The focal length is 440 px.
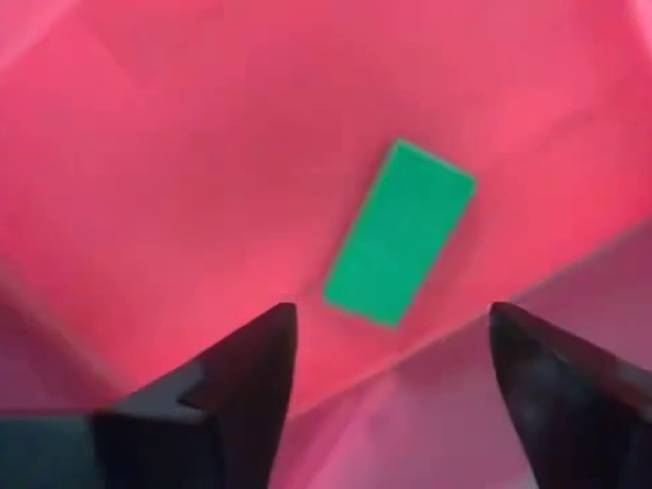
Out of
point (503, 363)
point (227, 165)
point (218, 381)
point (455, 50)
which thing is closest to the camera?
point (218, 381)

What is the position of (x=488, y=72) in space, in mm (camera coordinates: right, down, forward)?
(54, -57, 142)

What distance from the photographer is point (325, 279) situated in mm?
178

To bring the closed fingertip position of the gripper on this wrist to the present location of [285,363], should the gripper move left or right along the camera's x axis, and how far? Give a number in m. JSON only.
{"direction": "left", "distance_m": 0.026}

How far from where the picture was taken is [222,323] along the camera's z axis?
0.621 ft

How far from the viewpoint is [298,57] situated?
0.477 ft

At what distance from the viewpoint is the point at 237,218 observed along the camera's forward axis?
0.170m

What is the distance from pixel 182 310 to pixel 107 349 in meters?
0.040

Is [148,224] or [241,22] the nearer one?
[241,22]

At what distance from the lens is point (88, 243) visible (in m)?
0.178

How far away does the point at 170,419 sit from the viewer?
5.1 cm

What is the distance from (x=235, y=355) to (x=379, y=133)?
0.334 ft

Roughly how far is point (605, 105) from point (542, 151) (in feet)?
0.081

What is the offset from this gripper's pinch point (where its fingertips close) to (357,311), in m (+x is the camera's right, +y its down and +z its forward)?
(-0.006, 0.006, 0.058)

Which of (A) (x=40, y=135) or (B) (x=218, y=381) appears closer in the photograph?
(B) (x=218, y=381)

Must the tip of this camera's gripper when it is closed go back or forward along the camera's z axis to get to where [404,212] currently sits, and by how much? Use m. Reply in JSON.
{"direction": "forward", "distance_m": 0.042}

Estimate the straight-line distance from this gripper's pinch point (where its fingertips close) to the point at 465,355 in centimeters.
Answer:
6.9

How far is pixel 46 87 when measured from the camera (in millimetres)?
156

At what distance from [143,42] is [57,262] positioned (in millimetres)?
93

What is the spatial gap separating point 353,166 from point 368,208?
1.8cm

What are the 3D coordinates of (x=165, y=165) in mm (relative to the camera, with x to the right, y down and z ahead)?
(-58, -29, 163)

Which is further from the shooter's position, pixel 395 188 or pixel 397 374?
pixel 397 374

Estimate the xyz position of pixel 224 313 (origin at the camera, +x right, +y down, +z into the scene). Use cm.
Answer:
(-4.2, 2.9, 18.7)

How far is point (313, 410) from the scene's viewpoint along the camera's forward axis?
19.4 cm

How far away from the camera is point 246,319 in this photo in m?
0.188

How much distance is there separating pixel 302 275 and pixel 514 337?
0.102m

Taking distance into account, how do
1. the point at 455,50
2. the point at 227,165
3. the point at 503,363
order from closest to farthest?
1. the point at 503,363
2. the point at 455,50
3. the point at 227,165
